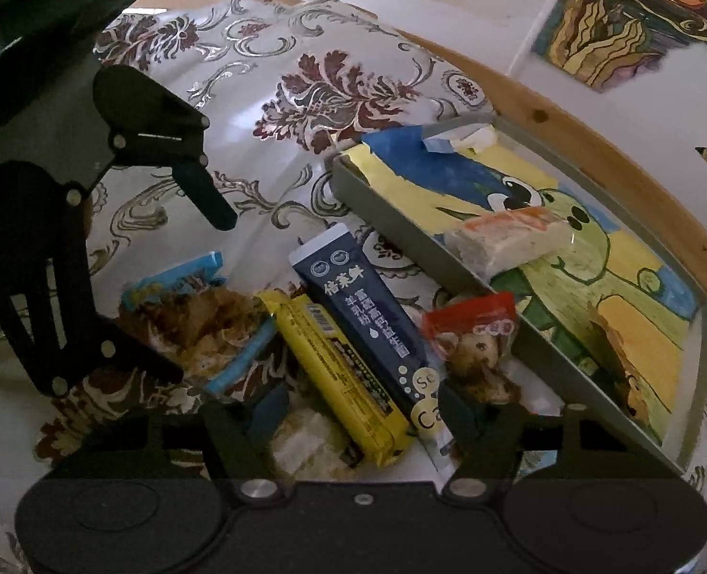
Between the grey tray at (408, 238) and the yellow bar at (341, 377), the lens is nearest to the yellow bar.
The distance from the camera to point (451, 7) minus the distance to point (164, 266) comes out to 259 mm.
A straight line from the yellow bar at (341, 377) to point (601, 100) would be 525 mm long.
The distance between the camera and point (602, 315) comes out to 247 mm.
In this image, the depth of the dark blue stick pack at (365, 314) is roughly 218 mm.
Point (393, 433) lies at roughly 172 mm from the camera.
